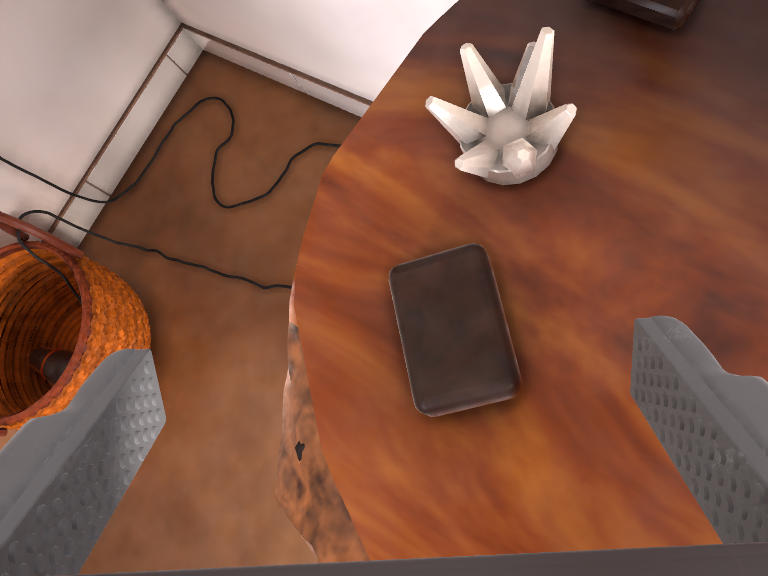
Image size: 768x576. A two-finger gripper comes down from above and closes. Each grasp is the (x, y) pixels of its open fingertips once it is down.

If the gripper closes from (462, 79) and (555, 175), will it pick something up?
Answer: Yes

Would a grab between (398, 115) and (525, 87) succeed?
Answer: No

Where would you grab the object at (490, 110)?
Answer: [[452, 90], [567, 158]]

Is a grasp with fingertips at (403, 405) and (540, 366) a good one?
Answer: Yes

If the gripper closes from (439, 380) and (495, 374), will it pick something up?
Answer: No

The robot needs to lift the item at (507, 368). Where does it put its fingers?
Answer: [[392, 351], [526, 315]]

